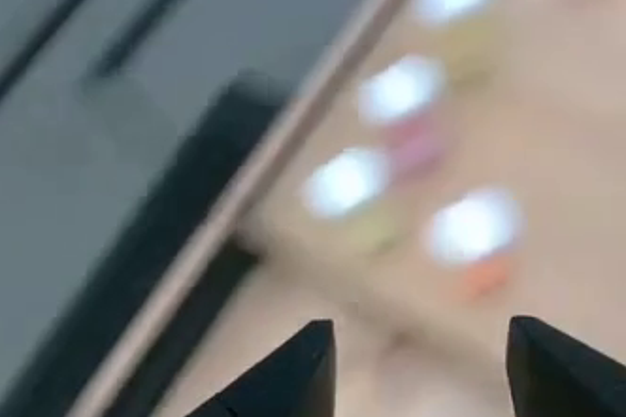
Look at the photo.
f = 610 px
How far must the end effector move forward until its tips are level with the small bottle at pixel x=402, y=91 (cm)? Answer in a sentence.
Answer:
Measured along the approach axis, the fingertips are short of the small bottle at pixel x=402, y=91 by 18.1 cm.
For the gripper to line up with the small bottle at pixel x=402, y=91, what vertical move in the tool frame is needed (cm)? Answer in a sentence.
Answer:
The vertical component of the small bottle at pixel x=402, y=91's offset from the gripper axis, in the wrist image, is 2.5 cm up.
